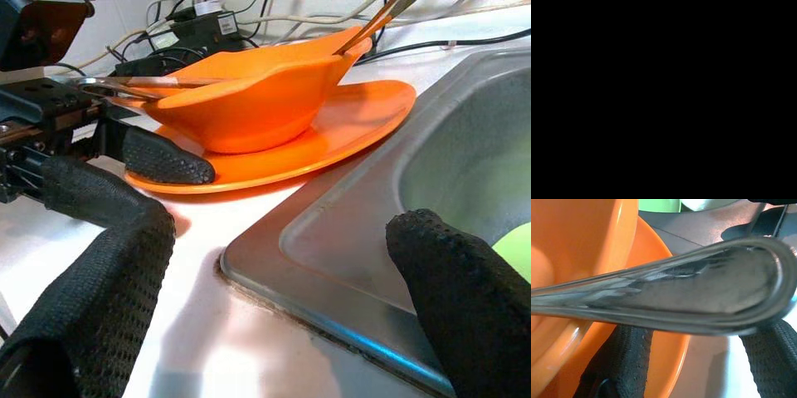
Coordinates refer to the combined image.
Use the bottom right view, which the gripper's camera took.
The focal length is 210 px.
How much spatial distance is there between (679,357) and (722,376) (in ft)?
0.090

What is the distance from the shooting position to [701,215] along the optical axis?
0.180 meters

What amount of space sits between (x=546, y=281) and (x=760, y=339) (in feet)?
0.430

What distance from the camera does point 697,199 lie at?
38.6 cm

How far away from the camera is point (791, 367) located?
0.058 meters

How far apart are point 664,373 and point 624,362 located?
0.036 m

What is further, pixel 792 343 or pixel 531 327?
pixel 531 327

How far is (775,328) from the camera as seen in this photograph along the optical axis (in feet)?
0.227

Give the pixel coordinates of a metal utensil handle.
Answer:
[679, 291]

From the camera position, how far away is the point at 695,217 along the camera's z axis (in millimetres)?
178

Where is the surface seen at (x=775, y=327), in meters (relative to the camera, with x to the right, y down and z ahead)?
(0.039, 0.010, 0.070)

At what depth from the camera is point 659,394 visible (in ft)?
0.291

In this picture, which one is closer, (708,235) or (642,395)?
(642,395)

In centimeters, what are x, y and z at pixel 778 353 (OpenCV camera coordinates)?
(3.7, 1.8, 6.4)

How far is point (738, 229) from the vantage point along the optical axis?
0.547 feet

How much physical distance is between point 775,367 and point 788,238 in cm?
14.6

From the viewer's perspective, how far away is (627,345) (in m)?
0.067

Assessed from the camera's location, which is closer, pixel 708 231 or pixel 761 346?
pixel 761 346
